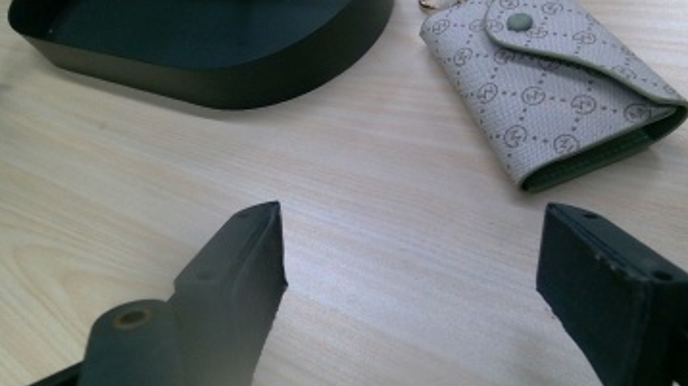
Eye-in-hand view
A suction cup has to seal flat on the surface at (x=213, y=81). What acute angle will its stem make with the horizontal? 2 degrees
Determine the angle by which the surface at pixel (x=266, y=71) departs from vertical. 0 degrees
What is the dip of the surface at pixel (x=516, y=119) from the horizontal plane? 14 degrees
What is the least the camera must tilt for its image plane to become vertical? 53 degrees
